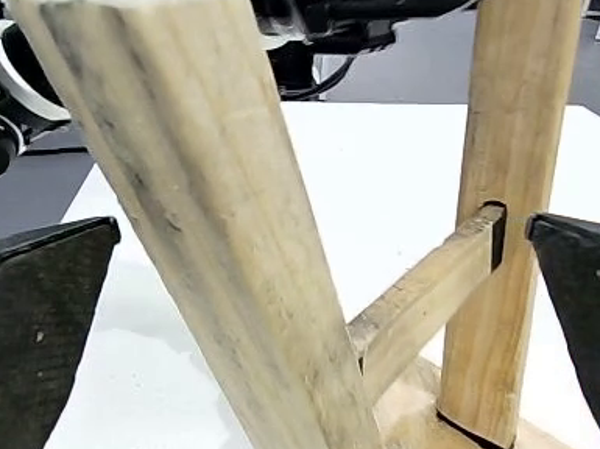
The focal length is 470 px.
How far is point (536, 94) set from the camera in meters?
0.178

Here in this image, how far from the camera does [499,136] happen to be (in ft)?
0.626

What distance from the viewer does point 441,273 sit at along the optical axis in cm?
15.9

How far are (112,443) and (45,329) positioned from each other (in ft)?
0.763

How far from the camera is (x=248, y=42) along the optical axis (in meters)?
0.088

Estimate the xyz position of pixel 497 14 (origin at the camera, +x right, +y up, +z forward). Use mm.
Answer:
(79, 84, 183)

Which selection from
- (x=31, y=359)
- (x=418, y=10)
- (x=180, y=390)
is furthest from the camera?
(x=180, y=390)

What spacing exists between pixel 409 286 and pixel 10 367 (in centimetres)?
11.2

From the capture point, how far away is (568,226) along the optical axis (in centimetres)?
8.4

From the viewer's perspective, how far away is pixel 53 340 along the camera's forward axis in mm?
82

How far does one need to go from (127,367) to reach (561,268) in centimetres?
29.6

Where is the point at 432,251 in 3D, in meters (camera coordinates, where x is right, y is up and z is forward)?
(0.047, -0.010, 0.166)

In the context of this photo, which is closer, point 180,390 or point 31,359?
point 31,359

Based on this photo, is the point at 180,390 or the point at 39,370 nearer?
the point at 39,370

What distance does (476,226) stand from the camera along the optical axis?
170 millimetres

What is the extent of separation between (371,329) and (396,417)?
0.156 metres

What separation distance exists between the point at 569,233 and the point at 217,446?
24.9 cm

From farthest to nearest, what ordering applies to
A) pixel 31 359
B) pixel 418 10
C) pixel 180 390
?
pixel 180 390, pixel 418 10, pixel 31 359

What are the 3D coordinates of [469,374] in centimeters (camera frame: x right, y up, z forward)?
(9.3, -8.2, 25.9)

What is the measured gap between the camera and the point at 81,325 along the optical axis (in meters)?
0.091

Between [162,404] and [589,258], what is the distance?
0.277 meters

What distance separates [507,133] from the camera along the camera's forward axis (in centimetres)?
18.8
